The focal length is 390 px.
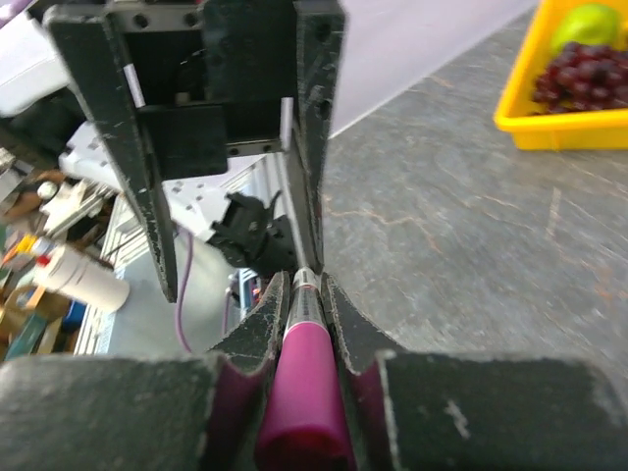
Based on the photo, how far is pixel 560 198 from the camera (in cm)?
43.1

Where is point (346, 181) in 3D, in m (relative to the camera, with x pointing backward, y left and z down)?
(-0.649, -0.058, -0.093)

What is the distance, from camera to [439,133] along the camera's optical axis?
591mm

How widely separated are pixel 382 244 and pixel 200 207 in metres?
0.249

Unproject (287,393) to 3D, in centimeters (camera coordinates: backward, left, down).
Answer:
(-6.3, 0.4, 2.6)

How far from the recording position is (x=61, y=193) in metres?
1.359

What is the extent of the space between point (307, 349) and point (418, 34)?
76.9 centimetres

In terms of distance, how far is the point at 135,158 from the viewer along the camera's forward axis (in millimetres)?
167

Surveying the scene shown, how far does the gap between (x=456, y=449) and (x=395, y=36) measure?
31.07 inches

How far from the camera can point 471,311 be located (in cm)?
41.8

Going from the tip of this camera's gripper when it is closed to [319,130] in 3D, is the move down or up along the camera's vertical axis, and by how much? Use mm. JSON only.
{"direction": "up", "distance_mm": 68}

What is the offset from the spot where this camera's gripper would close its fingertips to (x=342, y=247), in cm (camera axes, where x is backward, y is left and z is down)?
(-42.3, -4.8, -0.1)

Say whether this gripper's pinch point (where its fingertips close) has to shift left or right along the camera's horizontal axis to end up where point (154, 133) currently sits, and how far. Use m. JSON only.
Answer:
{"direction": "left", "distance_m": 0.080}

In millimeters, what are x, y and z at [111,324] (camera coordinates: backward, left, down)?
(-807, 426, 187)

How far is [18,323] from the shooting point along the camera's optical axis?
2.301 metres

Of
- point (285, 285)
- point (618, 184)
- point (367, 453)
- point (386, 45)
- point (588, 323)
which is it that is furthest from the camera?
point (386, 45)

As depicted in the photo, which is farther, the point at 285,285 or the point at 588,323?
the point at 588,323

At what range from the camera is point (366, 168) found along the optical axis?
2.097ft

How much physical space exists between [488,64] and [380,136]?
0.670 ft

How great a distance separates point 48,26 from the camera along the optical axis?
136mm

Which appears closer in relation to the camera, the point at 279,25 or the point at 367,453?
the point at 367,453

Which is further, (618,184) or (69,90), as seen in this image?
(69,90)

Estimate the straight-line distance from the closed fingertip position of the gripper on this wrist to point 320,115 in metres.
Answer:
0.082

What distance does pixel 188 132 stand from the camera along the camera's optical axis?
20.4 centimetres

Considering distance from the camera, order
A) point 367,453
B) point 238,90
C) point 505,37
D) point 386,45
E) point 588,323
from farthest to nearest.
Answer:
point 386,45, point 505,37, point 588,323, point 238,90, point 367,453

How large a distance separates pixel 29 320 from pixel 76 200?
1.429 meters

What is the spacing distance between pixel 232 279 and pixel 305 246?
484 mm
